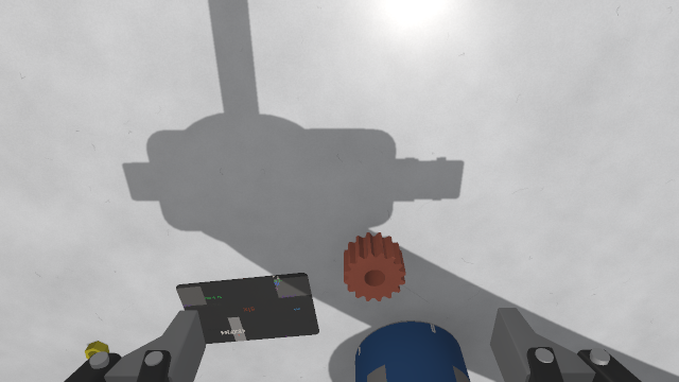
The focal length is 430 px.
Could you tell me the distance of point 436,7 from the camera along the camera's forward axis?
19.3 cm

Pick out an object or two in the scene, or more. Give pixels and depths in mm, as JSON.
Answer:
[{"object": "card", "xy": [253, 308], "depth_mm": 281}, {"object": "nut", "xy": [96, 348], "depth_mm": 293}, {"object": "gear", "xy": [369, 259], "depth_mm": 236}]

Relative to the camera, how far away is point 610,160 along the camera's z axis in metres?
0.23

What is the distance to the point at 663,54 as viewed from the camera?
0.663 feet

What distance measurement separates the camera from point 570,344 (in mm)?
295

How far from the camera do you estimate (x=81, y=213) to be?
0.815 ft

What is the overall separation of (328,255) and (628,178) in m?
0.17

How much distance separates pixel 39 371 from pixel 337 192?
0.27 m

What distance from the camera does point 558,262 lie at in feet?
0.86

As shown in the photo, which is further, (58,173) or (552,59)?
(58,173)

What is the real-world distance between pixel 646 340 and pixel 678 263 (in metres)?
0.07

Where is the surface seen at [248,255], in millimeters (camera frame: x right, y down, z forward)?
(-56, 39, 261)

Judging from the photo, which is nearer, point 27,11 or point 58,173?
point 27,11

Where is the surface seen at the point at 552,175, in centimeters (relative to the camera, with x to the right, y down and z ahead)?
(11.7, -0.8, 23.3)

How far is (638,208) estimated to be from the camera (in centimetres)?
24.3

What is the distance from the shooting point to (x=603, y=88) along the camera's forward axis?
0.689ft

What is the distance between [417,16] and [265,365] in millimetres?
252
